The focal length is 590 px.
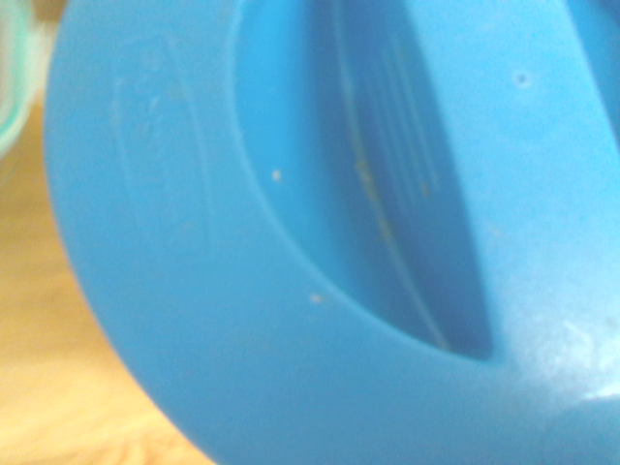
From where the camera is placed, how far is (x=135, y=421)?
330 mm

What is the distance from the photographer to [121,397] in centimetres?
33.3

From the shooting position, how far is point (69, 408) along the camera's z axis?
0.33 m

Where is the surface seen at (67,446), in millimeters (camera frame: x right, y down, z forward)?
(-131, 118, 318)

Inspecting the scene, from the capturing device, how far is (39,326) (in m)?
0.34

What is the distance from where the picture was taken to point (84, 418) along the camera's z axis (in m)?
0.33

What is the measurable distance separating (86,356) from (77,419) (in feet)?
0.11

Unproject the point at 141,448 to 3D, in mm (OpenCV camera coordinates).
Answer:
(-93, 121, 325)

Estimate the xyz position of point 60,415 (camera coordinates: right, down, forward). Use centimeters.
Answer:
(-13.7, 10.3, 32.4)

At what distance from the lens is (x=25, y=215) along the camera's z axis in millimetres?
366

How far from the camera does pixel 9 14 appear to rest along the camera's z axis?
415 mm

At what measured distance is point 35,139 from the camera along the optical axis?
15.24 inches

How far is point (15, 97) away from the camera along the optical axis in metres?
0.39

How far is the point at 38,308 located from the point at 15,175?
8.9 cm

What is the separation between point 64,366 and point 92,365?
1.5cm
